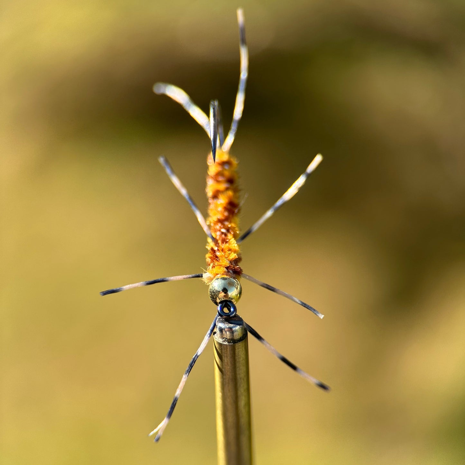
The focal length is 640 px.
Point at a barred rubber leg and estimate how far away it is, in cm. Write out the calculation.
Position in the image: (242, 82)
Opposite edges: (227, 151), (243, 10)
Apparent size = √((243 - 227)² + (151 - 10)²) = 142 px
Real size ≈ 1.7 cm
Distance from the camera = focal length · real size / apparent size = 640 · 1.7 / 142 = 7.7 cm
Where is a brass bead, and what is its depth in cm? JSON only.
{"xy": [225, 289], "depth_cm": 6.9}
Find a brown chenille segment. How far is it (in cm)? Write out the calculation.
Position in the image: (222, 217)
Opposite edges: (222, 151), (223, 274)
Apparent size = √((223 - 222)² + (274 - 151)²) = 123 px
Real size ≈ 1.4 cm
Distance from the camera = focal length · real size / apparent size = 640 · 1.4 / 123 = 7.3 cm
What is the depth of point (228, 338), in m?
0.07
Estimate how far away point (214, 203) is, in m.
0.07
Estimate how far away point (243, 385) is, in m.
0.07
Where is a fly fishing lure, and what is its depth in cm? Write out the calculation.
Position in the image: (223, 220)
Opposite edges: (158, 438), (240, 9)
Apparent size = √((240 - 158)² + (438 - 9)²) = 437 px
Real size ≈ 4.9 cm
Distance from the camera = focal length · real size / apparent size = 640 · 4.9 / 437 = 7.2 cm
